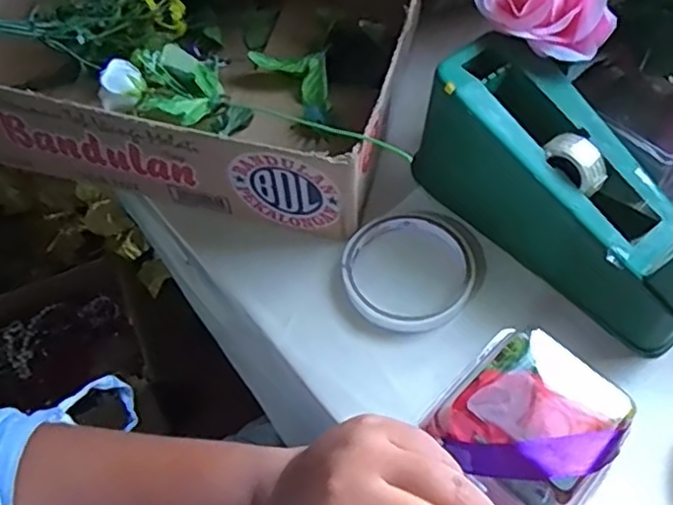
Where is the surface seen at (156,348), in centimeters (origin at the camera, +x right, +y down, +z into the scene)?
(-28.1, 15.0, 101.6)

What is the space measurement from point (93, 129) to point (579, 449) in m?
0.35

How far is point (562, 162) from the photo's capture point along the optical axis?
1.269ft

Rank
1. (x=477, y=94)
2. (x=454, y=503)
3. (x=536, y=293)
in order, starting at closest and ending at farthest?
(x=454, y=503), (x=477, y=94), (x=536, y=293)

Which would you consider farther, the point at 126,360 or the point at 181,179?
the point at 126,360

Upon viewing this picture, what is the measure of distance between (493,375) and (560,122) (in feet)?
0.53

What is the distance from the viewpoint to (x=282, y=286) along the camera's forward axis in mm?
437

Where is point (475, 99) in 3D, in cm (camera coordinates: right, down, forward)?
(8.5, -9.3, 39.1)

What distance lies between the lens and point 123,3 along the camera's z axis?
1.641 ft

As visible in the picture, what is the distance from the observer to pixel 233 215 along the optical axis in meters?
0.47

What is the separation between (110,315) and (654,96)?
0.87 meters

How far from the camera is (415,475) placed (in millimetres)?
247

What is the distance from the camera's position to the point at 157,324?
1.02m

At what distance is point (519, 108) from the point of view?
1.332 ft

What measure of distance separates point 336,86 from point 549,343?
26.1 cm

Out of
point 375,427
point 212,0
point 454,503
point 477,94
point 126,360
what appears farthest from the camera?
point 126,360

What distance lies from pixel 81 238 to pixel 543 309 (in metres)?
0.82

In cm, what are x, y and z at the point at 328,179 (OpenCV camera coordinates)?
(-0.5, -4.5, 39.8)

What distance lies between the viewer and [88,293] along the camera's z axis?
105.5 cm

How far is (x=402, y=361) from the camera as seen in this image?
0.41 m

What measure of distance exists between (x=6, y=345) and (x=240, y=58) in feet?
2.27

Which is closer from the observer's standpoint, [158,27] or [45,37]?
[45,37]

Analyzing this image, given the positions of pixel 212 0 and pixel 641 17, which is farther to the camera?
pixel 212 0
